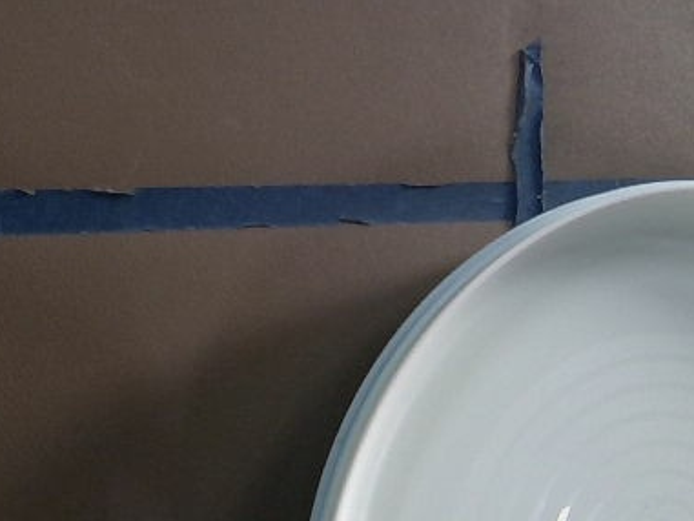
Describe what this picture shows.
Part of a pale, round dish is at the lower right on a plain brown surface, with strips of blue tape crossing near its rim.

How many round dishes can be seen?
There is one round dish, partly in view.

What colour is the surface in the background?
The surface is brown.

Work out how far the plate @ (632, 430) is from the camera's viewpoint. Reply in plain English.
The distance between the lens and the plate @ (632, 430) is 21.5 cm.

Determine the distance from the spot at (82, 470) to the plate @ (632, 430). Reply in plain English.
The vector from the spot at (82, 470) to the plate @ (632, 430) has a length of 13.1 cm.

